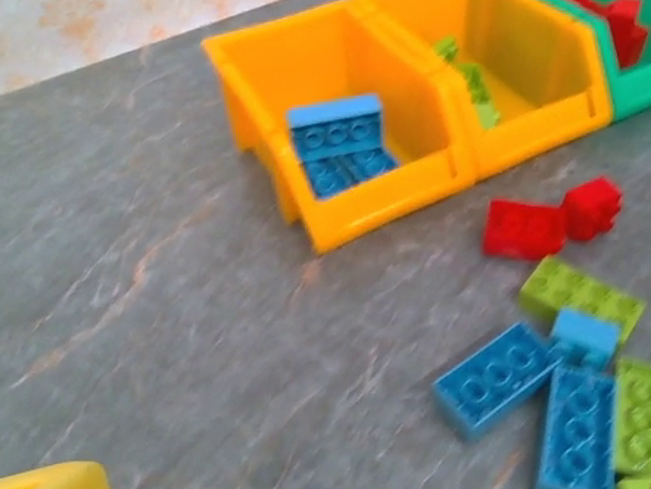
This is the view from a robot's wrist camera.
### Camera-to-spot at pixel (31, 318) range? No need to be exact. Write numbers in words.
three hundred seventy-four millimetres

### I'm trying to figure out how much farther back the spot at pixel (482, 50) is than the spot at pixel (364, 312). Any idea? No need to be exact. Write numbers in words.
one hundred fifty-three millimetres

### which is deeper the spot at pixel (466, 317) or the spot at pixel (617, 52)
the spot at pixel (617, 52)

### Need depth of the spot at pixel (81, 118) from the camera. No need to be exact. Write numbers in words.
five hundred sixteen millimetres

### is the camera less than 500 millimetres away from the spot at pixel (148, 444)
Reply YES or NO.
YES

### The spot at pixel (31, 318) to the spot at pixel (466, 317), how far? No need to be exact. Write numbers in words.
two hundred seventy-one millimetres

